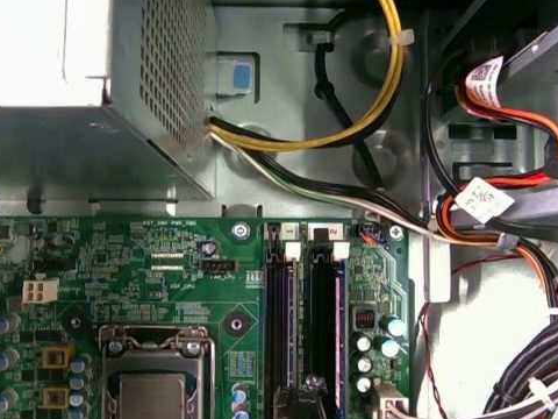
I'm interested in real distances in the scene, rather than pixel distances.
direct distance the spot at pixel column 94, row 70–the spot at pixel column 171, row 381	6 inches
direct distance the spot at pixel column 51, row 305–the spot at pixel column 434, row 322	7 inches
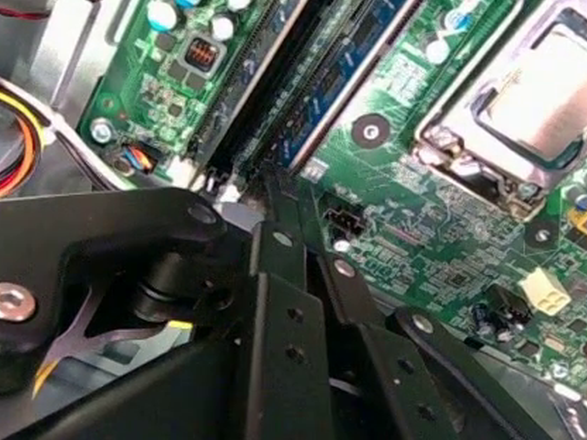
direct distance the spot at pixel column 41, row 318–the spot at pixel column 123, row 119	5 inches
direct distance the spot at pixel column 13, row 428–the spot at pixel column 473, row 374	3 inches
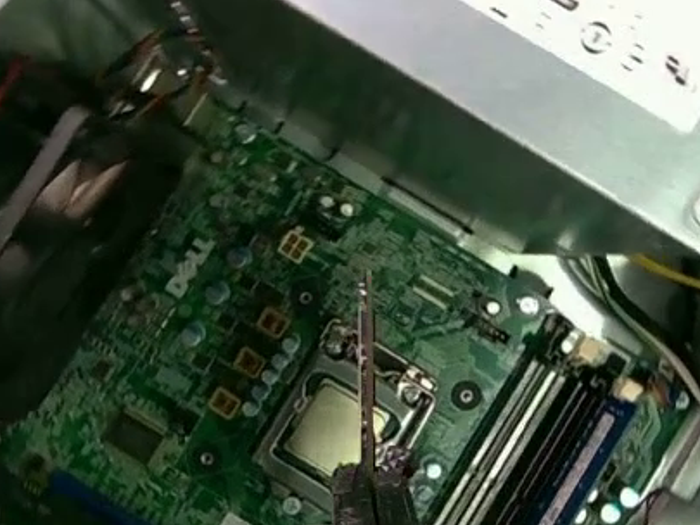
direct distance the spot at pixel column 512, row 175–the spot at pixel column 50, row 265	5 inches
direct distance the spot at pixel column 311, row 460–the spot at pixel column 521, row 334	4 inches
